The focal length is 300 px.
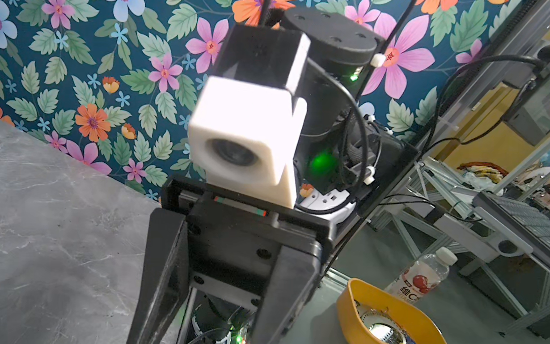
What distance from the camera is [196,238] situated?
169 mm

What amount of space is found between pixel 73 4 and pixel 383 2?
22.73 inches

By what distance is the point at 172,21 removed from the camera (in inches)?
23.17

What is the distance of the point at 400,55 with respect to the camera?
631mm

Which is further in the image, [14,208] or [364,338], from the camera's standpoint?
[364,338]

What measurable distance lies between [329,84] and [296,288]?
112 mm

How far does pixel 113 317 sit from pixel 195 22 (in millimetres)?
520

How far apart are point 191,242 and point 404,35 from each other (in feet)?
1.895

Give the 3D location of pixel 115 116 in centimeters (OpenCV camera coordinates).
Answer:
(-37.3, -12.3, 65.4)

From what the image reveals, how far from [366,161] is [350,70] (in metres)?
0.078

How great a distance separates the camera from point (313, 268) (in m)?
0.148

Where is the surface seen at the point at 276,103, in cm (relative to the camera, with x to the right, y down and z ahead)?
(-0.1, -2.0, 10.2)

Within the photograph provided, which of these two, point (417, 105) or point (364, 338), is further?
point (417, 105)

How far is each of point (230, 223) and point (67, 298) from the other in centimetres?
38.8

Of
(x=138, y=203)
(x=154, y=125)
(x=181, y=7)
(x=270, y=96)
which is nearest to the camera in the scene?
(x=270, y=96)

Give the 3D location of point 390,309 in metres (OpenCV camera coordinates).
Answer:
(0.265, 0.311, 0.767)

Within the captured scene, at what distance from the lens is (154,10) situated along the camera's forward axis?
57.8 cm

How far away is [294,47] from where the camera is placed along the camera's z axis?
0.361 ft

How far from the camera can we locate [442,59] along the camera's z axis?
2.091 feet

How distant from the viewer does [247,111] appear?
0.103 m

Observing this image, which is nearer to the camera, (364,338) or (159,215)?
(159,215)

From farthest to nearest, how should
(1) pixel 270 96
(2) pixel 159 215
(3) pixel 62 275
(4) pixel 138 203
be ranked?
(4) pixel 138 203 > (3) pixel 62 275 > (2) pixel 159 215 > (1) pixel 270 96

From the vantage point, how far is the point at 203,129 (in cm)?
10.4
